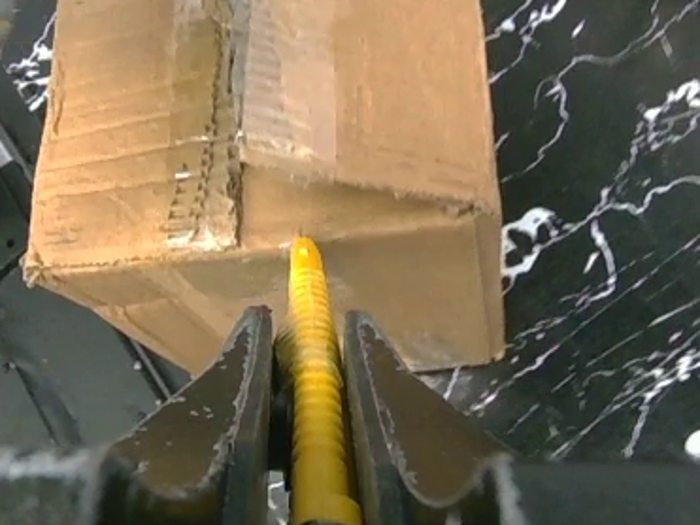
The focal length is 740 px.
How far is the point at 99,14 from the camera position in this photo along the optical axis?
0.26m

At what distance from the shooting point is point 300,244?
181 millimetres

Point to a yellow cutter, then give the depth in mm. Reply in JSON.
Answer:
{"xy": [314, 412], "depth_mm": 112}

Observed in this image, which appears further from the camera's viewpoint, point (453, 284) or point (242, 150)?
point (453, 284)

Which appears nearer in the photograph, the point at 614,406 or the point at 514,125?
the point at 614,406

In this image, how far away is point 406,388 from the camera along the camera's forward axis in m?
0.10

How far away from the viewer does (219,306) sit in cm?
25.2

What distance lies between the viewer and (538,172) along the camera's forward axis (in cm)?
39.8

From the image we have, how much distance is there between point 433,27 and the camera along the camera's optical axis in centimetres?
21.8

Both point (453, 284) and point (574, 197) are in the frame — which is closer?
point (453, 284)

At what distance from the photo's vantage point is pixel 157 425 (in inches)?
3.50

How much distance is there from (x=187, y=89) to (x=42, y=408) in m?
0.25

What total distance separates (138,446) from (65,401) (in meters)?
0.36

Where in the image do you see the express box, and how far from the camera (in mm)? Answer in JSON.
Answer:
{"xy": [350, 34], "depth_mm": 204}

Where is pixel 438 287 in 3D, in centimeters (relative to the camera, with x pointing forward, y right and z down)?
(25.1, 3.0, 0.8)

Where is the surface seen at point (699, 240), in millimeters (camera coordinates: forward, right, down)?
(368, 171, -11)

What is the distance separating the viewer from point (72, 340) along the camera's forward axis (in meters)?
0.42

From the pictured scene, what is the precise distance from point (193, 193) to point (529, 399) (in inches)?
8.21
